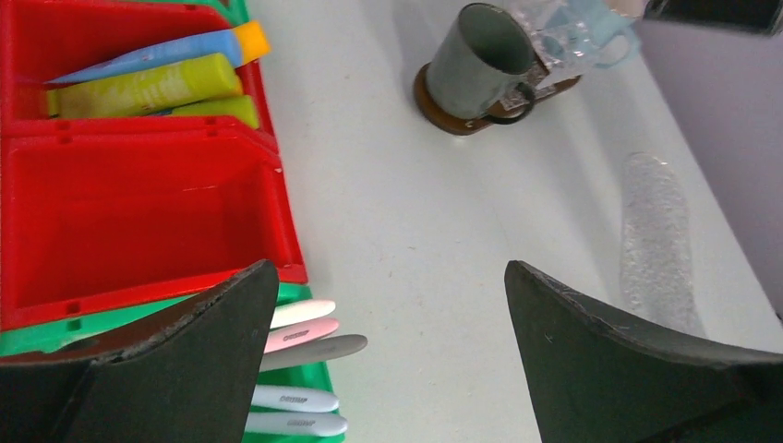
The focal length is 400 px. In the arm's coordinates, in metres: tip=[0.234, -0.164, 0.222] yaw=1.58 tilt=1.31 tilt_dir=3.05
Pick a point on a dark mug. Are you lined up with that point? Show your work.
Dark mug: pixel (468, 91)
Going straight down, the gripper lands at: (315, 333)
Offset right in the picture ≈ 0.135 m
Offset up in the picture ≈ 0.246 m
Picture right, in the arm's axes = (cos(yaw), sin(yaw)) = (cos(1.58), sin(1.58)) = (-0.009, 1.000)
Picture up, in the arm's axes = (-sin(yaw), cos(yaw)) = (-1.000, -0.009)
Move = offset right * picture right + offset up * picture up = 0.135 * (-0.009, 1.000) + 0.246 * (-1.000, -0.009) = (-0.247, 0.133) m
Goal = tip + move = (0.234, -0.164) + (-0.247, 0.133) = (-0.013, -0.031) m
Length of the move = sqrt((-0.247)^2 + 0.133^2) = 0.281 m
Lined up (within 0.02 m)? 0.281 >= 0.02, so no
